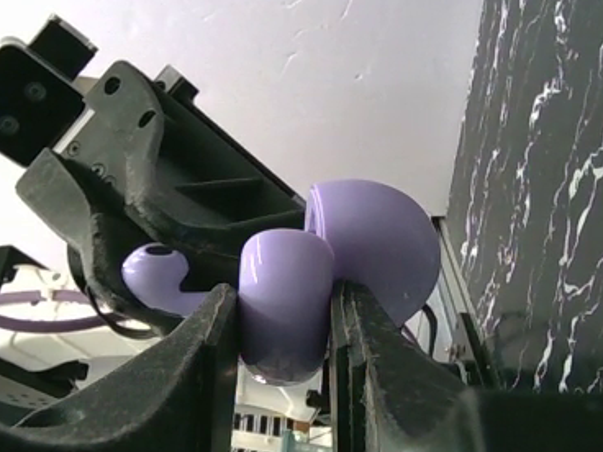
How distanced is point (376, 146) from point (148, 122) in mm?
580

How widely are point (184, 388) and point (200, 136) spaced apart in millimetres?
169

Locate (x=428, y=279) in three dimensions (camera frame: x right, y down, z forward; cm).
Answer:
(3.0, 1.3, 15.4)

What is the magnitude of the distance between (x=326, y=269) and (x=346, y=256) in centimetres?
1.1

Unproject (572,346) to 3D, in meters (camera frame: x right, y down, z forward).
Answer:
(0.160, 0.071, 0.374)

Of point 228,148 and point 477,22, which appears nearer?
point 228,148

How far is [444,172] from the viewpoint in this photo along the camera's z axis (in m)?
0.79

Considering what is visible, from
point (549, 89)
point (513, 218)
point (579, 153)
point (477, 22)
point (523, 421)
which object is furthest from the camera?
point (477, 22)

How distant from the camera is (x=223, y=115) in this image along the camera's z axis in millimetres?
785

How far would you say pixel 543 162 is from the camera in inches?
17.89

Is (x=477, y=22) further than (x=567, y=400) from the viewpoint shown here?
Yes

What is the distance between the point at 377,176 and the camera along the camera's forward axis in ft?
2.63

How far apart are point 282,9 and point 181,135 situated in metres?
0.54

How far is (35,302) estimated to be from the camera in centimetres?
44.0

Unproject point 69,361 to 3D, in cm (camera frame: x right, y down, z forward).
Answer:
(-17.5, 10.2, 49.2)

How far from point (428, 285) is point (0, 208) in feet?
2.70

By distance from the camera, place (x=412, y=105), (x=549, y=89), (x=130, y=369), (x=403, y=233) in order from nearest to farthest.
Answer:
(x=130, y=369), (x=403, y=233), (x=549, y=89), (x=412, y=105)

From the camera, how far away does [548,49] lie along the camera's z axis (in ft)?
1.52

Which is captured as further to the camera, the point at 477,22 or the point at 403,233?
the point at 477,22

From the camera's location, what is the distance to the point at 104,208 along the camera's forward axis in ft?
0.73

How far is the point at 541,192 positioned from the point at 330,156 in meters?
0.38

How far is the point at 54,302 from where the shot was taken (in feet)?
1.42

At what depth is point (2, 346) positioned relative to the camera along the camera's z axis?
1.462 feet
